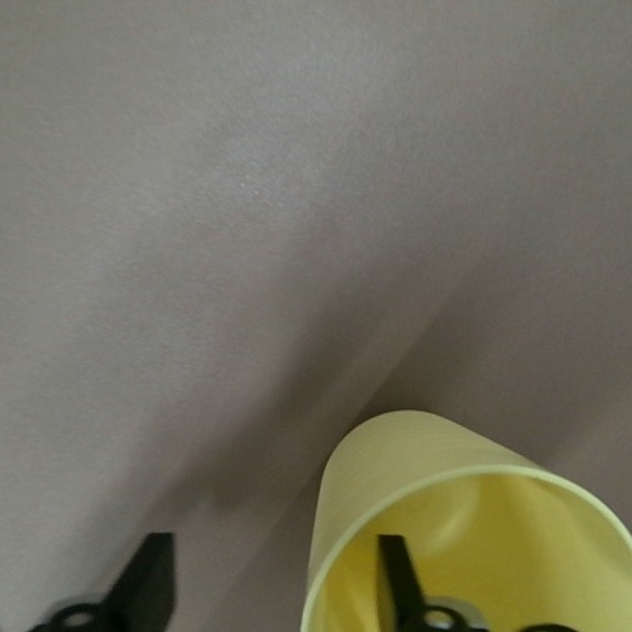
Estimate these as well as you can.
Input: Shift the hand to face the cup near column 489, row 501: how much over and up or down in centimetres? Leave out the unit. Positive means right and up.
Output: +7.1, +0.3
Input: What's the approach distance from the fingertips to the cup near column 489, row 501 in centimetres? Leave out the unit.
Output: 3.8
